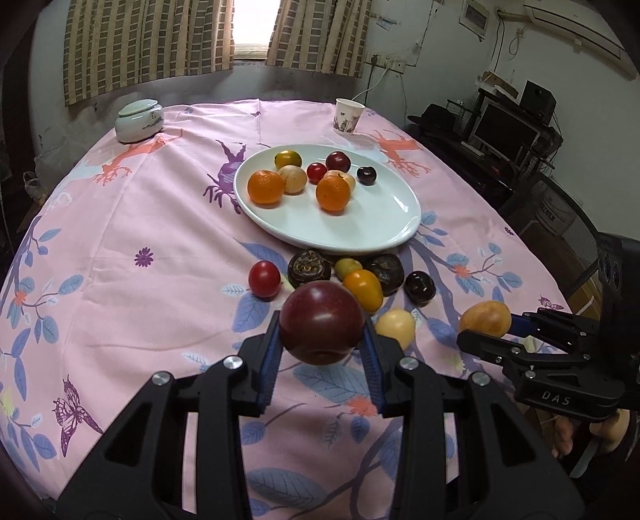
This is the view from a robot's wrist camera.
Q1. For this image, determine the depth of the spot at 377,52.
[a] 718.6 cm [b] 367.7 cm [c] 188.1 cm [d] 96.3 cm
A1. [d]

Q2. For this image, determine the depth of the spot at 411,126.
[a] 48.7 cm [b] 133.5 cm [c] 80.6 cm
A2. [b]

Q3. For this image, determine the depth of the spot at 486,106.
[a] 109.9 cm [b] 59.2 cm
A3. [a]

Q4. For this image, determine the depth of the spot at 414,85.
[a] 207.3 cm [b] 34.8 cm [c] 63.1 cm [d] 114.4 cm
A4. [d]

